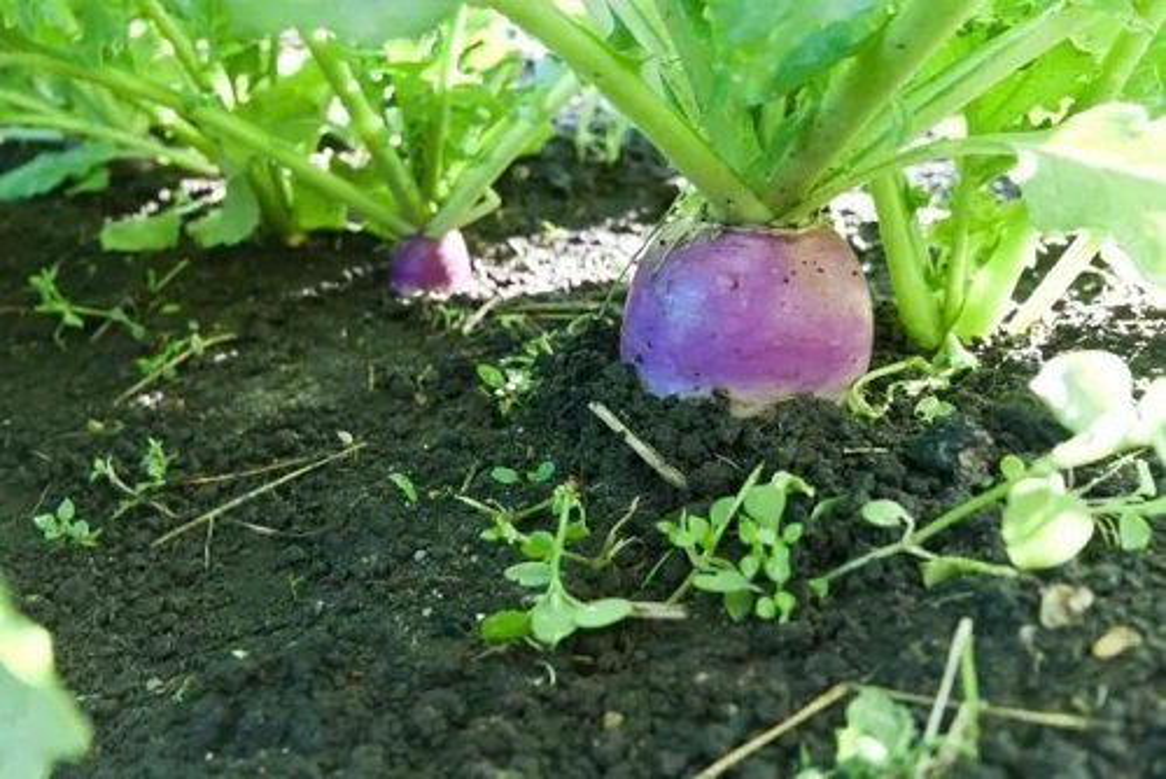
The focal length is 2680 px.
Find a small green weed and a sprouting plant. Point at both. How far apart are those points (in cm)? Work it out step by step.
Small green weed: pixel (754, 546), depth ≈ 71.3 cm
Sprouting plant: pixel (551, 584), depth ≈ 71.5 cm
Difference in the image plane ≈ 5.5 cm
Depth difference = 71.5 − 71.3 = 0.2 cm
Distance = √(difference in the image plane² + depth difference²) = √(5.5² + 0.2²) = 5.5 cm
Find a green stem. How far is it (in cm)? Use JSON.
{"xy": [301, 169], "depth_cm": 99.9}
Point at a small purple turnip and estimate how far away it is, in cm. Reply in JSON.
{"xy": [749, 318], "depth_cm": 78.9}
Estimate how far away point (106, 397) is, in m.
0.975
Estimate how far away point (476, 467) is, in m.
0.832
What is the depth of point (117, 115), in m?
1.074
